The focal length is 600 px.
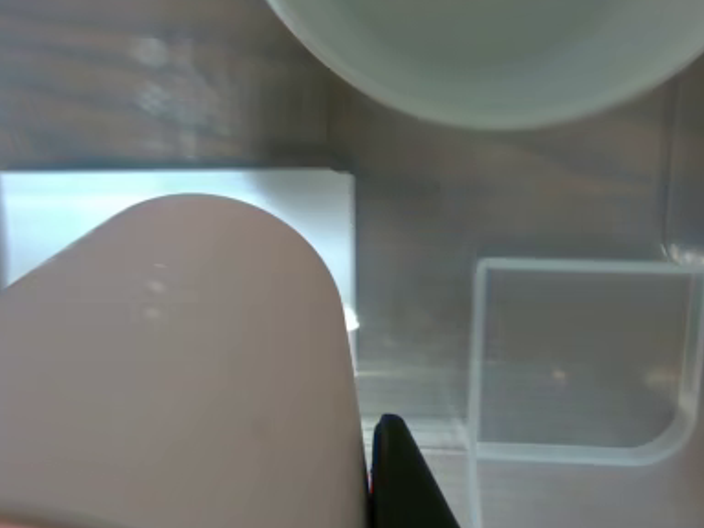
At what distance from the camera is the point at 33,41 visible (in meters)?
0.19

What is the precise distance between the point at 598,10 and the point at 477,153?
54mm

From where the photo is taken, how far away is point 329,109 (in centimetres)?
19.3

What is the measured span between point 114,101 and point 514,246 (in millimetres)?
142

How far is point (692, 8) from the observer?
13.0 cm

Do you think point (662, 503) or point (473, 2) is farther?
point (662, 503)

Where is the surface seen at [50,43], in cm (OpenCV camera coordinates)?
(-9.9, -7.3, 19.3)

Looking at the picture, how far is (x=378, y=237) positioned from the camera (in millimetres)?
201

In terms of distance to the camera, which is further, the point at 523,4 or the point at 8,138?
the point at 8,138

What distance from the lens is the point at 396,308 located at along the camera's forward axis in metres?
0.20

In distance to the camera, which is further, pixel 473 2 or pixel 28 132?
pixel 28 132

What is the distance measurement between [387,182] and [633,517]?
0.489ft

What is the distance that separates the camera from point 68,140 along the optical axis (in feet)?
0.66

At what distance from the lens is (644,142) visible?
19.0cm

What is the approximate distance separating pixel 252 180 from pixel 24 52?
0.09 m

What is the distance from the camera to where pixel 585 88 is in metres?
0.14

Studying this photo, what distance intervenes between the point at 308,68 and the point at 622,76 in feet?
0.32

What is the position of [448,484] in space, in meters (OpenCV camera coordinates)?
(0.035, 0.080, 0.216)

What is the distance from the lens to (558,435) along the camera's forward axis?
21.0 cm

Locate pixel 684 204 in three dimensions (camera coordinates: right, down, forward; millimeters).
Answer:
(109, -20, 193)

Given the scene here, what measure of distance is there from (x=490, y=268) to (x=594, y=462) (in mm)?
80
